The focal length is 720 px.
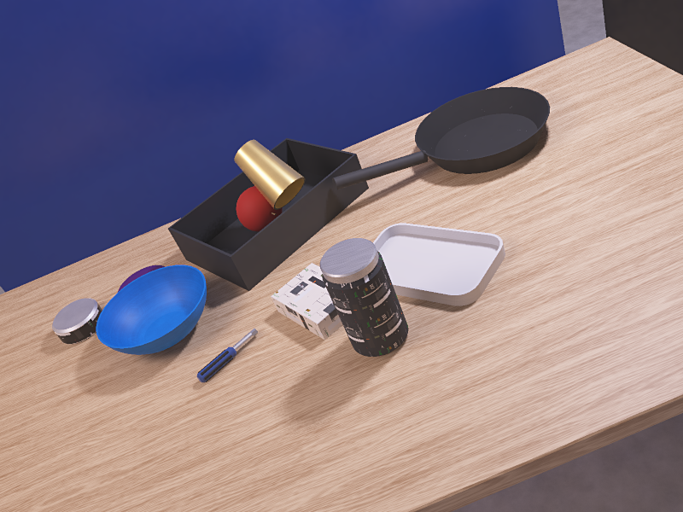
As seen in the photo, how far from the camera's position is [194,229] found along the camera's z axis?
1321mm

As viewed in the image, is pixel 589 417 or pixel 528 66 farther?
pixel 528 66

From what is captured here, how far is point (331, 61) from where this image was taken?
1632 millimetres

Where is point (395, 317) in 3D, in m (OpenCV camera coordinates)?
(0.071, 0.080, 0.952)

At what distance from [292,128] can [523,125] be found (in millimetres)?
594

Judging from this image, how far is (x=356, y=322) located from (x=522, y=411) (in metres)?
0.23

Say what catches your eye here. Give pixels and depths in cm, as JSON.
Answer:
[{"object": "box", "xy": [308, 303], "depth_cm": 106.0}, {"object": "bowl", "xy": [154, 311], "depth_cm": 121.9}, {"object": "screwdriver", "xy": [224, 358], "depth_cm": 105.7}, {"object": "jar", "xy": [364, 297], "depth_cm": 90.8}]

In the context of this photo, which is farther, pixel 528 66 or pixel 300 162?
pixel 528 66

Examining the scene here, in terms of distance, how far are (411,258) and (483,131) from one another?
1.159 feet

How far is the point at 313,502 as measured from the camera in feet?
2.73

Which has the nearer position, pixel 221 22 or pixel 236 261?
pixel 236 261

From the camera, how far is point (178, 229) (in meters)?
1.30

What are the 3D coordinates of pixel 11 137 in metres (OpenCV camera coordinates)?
(-0.710, -0.254, 1.558)

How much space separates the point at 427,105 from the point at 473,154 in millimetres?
498

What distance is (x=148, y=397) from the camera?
42.00 inches

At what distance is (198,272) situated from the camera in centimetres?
117.7

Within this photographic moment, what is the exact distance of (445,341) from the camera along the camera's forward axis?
0.96 meters

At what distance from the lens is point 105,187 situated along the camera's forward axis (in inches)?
65.61
